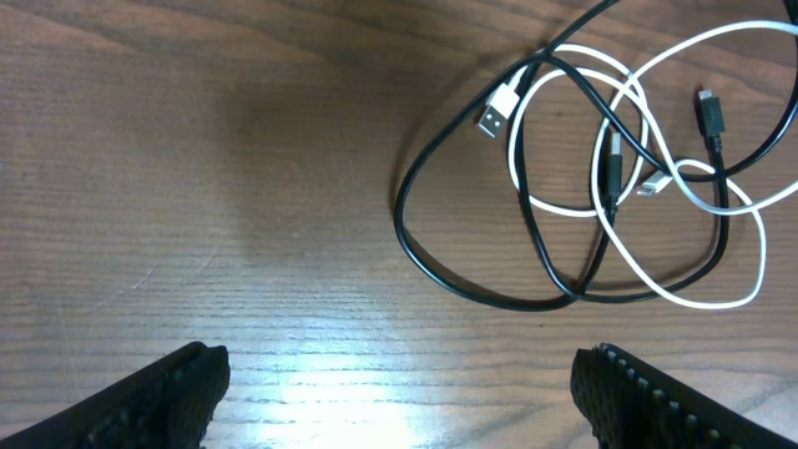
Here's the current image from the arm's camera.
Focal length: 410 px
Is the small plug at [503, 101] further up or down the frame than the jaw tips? In the frame, the small plug at [503, 101] appears further up.
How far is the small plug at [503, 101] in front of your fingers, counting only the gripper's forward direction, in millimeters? About 148 mm along the axis.
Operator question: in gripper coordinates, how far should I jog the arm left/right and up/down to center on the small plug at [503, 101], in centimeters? To line the gripper up with the small plug at [503, 101] in its own frame, it should move 5.3 cm right and 3.7 cm up.
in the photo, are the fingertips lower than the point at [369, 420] No.
